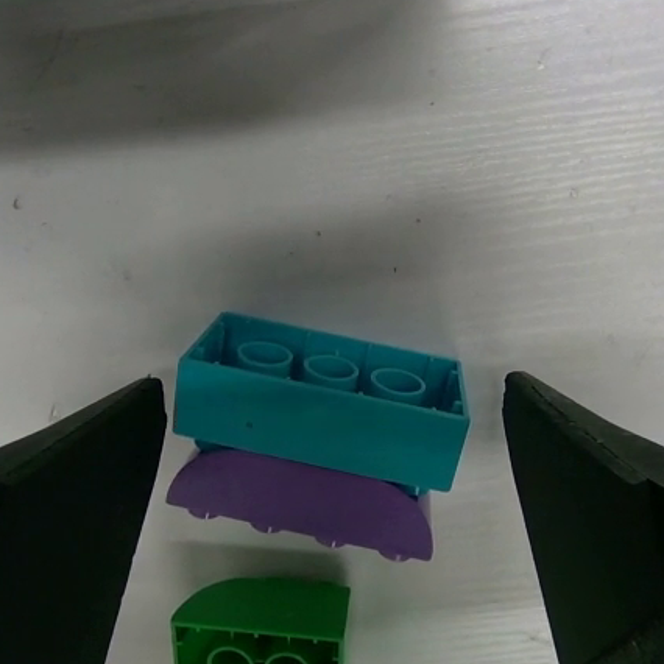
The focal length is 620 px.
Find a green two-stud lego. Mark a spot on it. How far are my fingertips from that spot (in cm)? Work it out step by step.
Where the fingertips would meet: at (333, 388), depth ≈ 14.9 cm
Green two-stud lego: at (275, 627), depth ≈ 16.2 cm
Ahead = object depth - fingertip depth = 16.2 - 14.9 = 1.3 cm
Right of the fingertips ≈ -1.6 cm
Down from the fingertips ≈ 6.5 cm
Total distance = sqrt(ahead^2 + right^2 + down^2) = sqrt(1.3^2 + (-1.6)^2 + 6.5^2) = 6.8 cm
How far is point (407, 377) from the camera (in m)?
0.149
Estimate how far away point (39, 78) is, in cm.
14.8
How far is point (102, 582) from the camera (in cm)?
11.1
